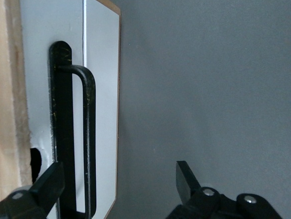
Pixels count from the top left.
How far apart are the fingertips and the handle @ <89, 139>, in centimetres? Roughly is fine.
Around 4 centimetres to the handle @ <89, 139>.
